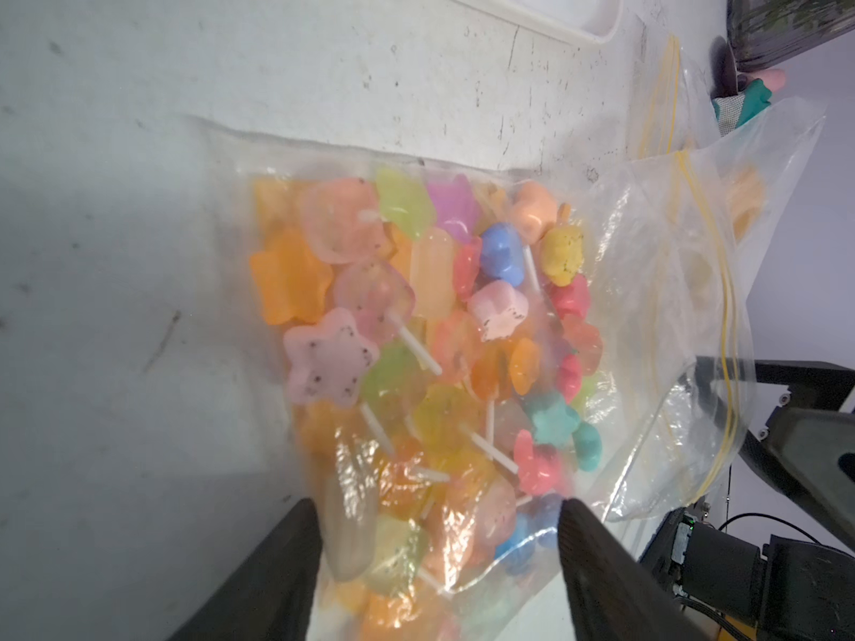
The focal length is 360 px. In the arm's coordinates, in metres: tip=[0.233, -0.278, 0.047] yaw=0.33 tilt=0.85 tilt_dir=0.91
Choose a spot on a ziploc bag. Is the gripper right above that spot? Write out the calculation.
Ziploc bag: pixel (487, 321)
Going straight down, the gripper lands at: (405, 494)
Gap right in the image ≈ 0.034 m
Gap up in the image ≈ 0.047 m
Image right, in the arm's axes = (cos(yaw), sin(yaw)) = (cos(0.33), sin(0.33)) = (0.946, 0.324)
Image up, in the arm's axes = (-sin(yaw), cos(yaw)) = (-0.324, 0.946)
Move = gap right * image right + gap up * image up = 0.034 * (0.946, 0.324) + 0.047 * (-0.324, 0.946) = (0.017, 0.055) m
New position = tip + move = (0.233, -0.278) + (0.017, 0.055) = (0.250, -0.223) m
Length of the move = sqrt(0.017^2 + 0.055^2) = 0.058 m
Lined up (within 0.02 m)? 0.058 >= 0.02, so no
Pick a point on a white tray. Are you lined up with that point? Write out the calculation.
White tray: pixel (573, 21)
Going straight down, the gripper lands at: (405, 494)
Gap right in the image ≈ 0.097 m
Gap up in the image ≈ 0.174 m
Image right, in the arm's axes = (cos(yaw), sin(yaw)) = (cos(0.33), sin(0.33)) = (0.946, 0.324)
Image up, in the arm's axes = (-sin(yaw), cos(yaw)) = (-0.324, 0.946)
Move = gap right * image right + gap up * image up = 0.097 * (0.946, 0.324) + 0.174 * (-0.324, 0.946) = (0.035, 0.196) m
New position = tip + move = (0.233, -0.278) + (0.035, 0.196) = (0.268, -0.082) m
Length of the move = sqrt(0.035^2 + 0.196^2) = 0.199 m
Lined up (within 0.02 m)? 0.199 >= 0.02, so no
